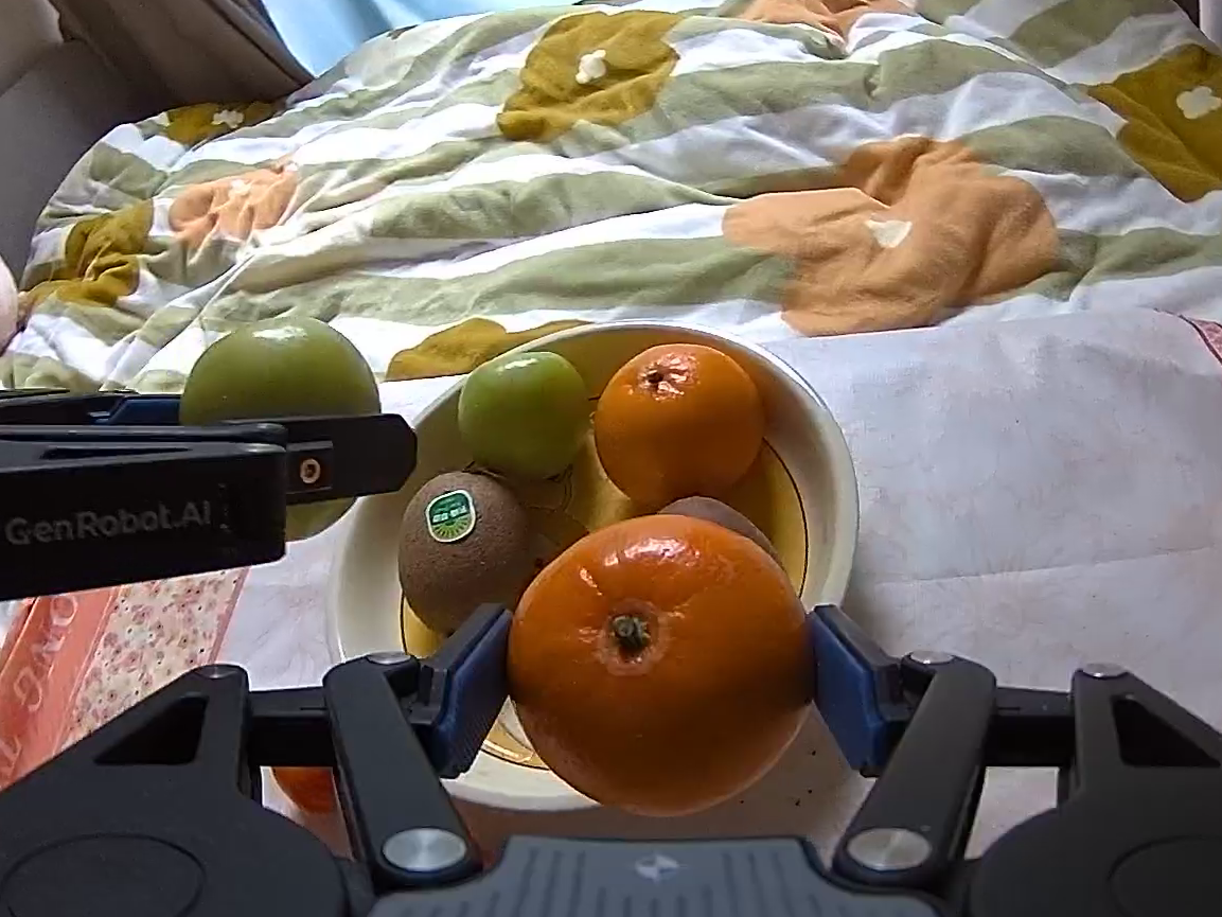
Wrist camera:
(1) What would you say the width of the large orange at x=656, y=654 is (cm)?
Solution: 4.9 cm
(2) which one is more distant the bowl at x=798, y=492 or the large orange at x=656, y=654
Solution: The bowl
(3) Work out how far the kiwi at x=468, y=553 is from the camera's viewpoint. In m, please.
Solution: 0.274 m
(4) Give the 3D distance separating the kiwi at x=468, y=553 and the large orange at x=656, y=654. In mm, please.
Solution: 172 mm
